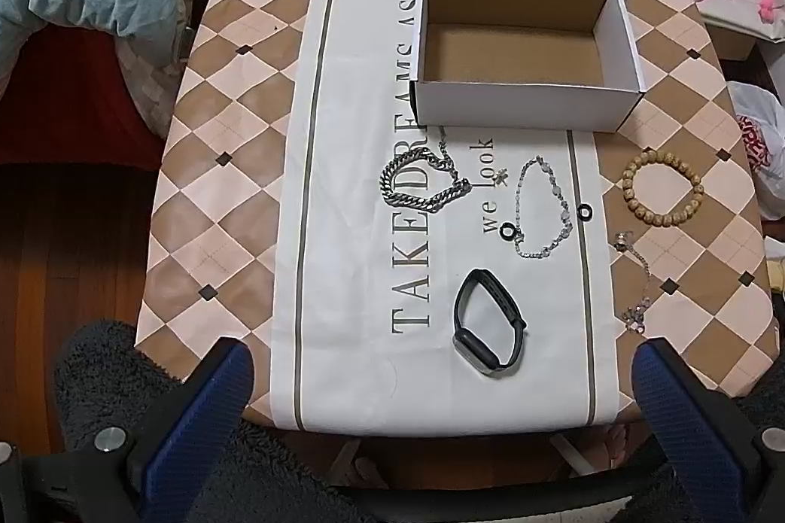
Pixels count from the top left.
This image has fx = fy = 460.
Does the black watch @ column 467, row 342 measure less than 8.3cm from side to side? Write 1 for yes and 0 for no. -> 1
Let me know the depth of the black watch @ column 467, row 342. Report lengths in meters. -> Around 0.320m.
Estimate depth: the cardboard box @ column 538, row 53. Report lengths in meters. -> Approximately 0.413m.
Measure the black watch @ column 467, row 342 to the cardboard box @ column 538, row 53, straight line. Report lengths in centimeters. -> Around 26.8cm, point to point.
